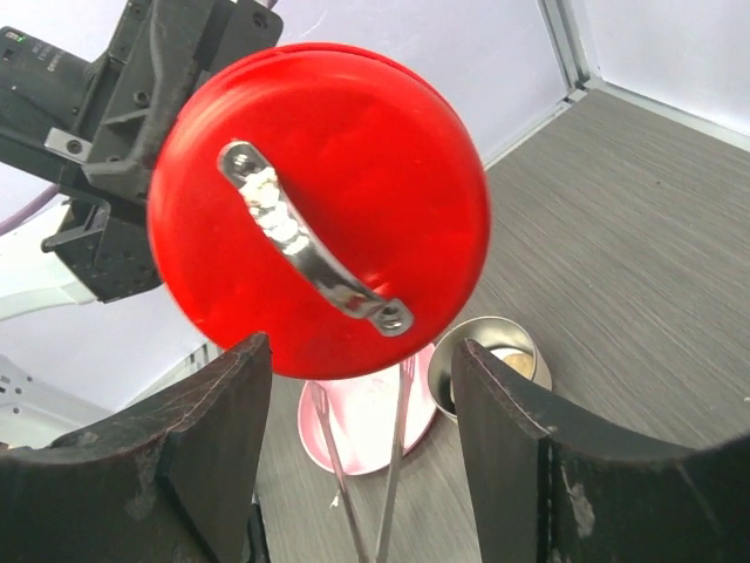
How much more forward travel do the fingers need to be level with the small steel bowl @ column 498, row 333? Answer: approx. 23.2cm
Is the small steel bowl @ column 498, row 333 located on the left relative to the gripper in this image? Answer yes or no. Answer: no
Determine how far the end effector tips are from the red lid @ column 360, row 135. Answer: approx. 6.0cm
